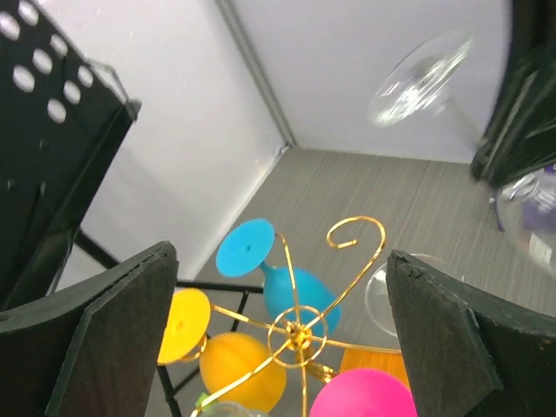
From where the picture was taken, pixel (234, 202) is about 100 cm away.
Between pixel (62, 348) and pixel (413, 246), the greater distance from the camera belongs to pixel (413, 246).
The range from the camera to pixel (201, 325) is 35 cm.
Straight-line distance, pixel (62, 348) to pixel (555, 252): 29 cm.
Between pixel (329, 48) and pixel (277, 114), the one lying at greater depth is pixel (277, 114).
